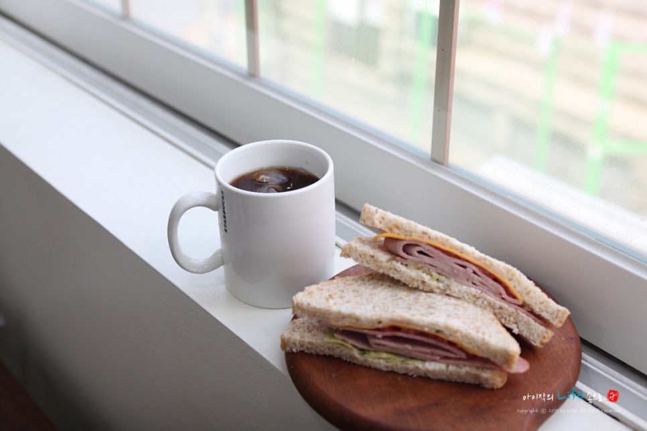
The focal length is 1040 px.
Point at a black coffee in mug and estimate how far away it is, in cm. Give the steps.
Location: (274, 179)
Edges: (230, 183), (317, 177)
Span in the image = √((317 − 230)² + (183 − 177)²) = 87 px
True span ≈ 6.1 cm
Depth = focal length × true span / span in the image = 1040 × 6.1 / 87 = 72.9 cm
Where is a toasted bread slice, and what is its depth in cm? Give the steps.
Location: (406, 312)
Edges: (296, 294), (517, 342)
Span in the image = √((517 − 296)² + (342 − 294)²) = 226 px
True span ≈ 13.9 cm
Depth = focal length × true span / span in the image = 1040 × 13.9 / 226 = 64.0 cm
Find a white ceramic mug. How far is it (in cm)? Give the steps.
Location: (267, 225)
Edges: (236, 296), (302, 142)
Span in the image = √((302 − 236)² + (296 − 142)²) = 168 px
True span ≈ 11.3 cm
Depth = focal length × true span / span in the image = 1040 × 11.3 / 168 = 70.0 cm
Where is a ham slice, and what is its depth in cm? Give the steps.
Location: (416, 347)
Edges: (324, 322), (527, 369)
Span in the image = √((527 − 324)² + (369 − 322)²) = 208 px
True span ≈ 12.7 cm
Depth = focal length × true span / span in the image = 1040 × 12.7 / 208 = 63.5 cm
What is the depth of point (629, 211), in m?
0.675
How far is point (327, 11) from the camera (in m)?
0.847
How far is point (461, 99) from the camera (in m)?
0.743
